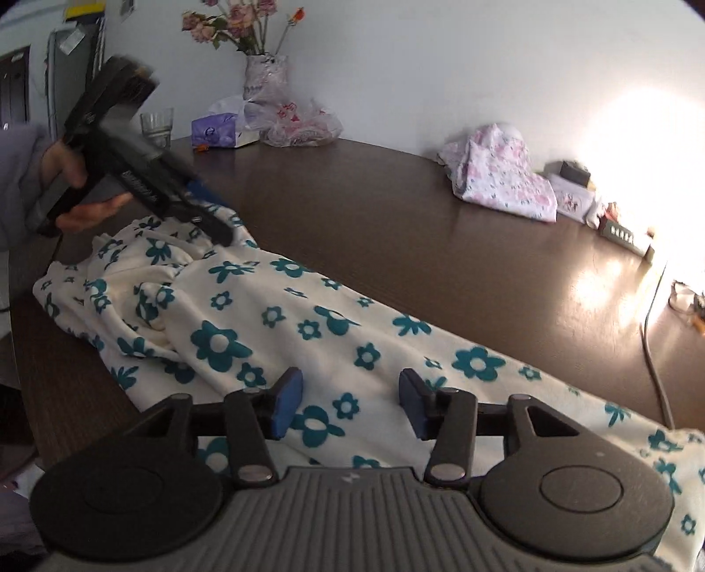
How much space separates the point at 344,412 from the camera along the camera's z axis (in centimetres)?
13.8

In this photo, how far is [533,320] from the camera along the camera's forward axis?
24.8 centimetres

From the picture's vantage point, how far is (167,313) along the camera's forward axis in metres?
0.168

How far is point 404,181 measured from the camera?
51.7 centimetres

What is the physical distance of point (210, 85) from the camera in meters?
0.886

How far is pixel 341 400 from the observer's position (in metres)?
0.141

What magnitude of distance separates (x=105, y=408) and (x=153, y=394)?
4.0cm

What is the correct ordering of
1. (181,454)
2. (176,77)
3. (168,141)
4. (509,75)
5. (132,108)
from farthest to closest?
(176,77), (168,141), (509,75), (132,108), (181,454)

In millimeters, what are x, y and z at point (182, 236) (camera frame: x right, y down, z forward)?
(-145, -55, 248)

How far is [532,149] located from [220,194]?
60.3cm

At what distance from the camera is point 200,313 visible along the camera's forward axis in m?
0.171

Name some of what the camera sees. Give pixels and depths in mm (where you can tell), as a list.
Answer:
- cable (647, 353)
- brown bench (397, 229): 357 mm

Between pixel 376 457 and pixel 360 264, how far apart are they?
0.626ft

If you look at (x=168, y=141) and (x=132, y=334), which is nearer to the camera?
(x=132, y=334)

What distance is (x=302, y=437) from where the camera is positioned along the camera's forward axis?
131 mm

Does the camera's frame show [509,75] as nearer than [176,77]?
Yes

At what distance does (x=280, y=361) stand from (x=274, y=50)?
944 millimetres

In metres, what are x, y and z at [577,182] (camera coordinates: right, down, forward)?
(0.421, -0.226, 0.492)
